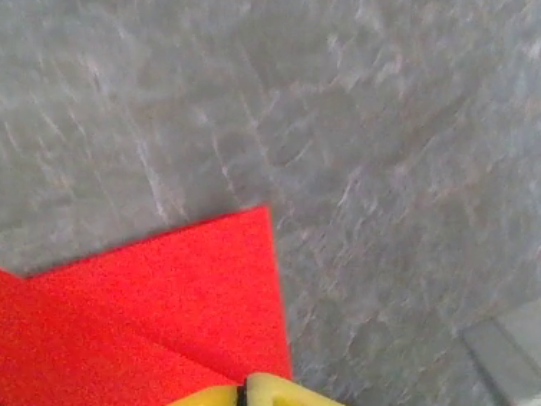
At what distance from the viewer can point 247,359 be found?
148mm

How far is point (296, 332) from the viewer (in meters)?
0.16

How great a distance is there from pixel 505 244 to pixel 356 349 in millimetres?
112

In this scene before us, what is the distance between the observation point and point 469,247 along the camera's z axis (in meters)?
0.23

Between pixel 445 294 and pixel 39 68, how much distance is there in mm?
170

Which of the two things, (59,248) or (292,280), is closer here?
(59,248)

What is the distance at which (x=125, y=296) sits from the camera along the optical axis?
0.402 ft

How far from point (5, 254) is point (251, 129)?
2.79 inches

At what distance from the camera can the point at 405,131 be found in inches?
7.97

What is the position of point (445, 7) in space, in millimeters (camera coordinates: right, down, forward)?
(68, -76, 222)

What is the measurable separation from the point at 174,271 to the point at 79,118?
0.134 ft

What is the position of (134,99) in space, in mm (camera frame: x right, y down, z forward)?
(-31, -23, 127)

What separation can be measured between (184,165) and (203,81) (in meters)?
0.02

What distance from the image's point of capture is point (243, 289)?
145 mm

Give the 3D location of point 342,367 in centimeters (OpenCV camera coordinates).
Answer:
(2.2, 5.1, 17.7)

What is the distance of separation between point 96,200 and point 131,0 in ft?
0.15

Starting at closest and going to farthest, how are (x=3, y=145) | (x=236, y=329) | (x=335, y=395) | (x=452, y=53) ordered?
(x=3, y=145), (x=236, y=329), (x=335, y=395), (x=452, y=53)

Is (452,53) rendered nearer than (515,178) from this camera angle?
Yes

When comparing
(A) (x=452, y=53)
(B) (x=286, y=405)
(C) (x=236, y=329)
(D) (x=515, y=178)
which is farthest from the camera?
(D) (x=515, y=178)

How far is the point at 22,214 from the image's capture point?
0.11 m

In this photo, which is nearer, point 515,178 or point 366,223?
point 366,223

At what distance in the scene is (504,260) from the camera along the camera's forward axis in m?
0.26

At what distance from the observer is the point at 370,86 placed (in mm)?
188
